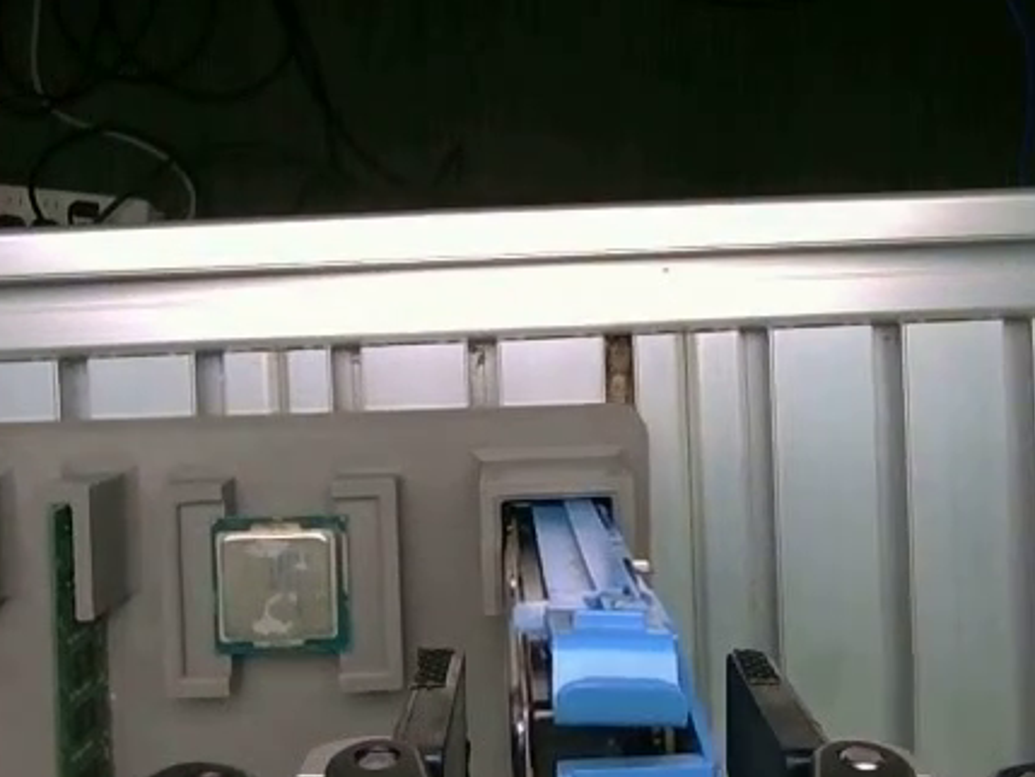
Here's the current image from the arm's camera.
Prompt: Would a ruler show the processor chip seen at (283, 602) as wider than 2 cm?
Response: yes

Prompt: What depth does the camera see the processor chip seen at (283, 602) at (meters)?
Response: Close to 0.260 m.

